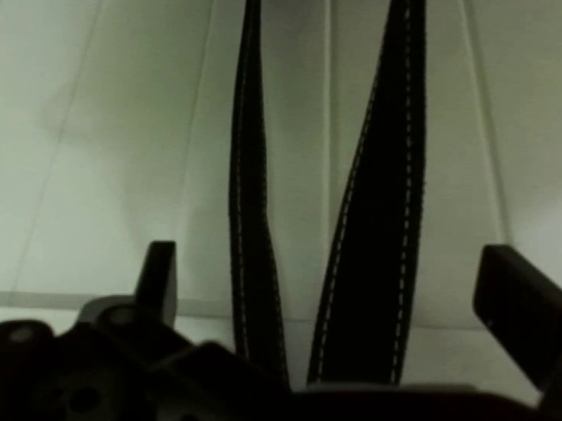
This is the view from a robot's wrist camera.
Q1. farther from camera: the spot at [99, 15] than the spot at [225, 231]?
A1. Yes

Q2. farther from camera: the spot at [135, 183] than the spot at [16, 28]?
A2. No

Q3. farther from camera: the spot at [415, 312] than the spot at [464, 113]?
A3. No

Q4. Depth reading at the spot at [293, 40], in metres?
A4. The depth is 0.361 m.

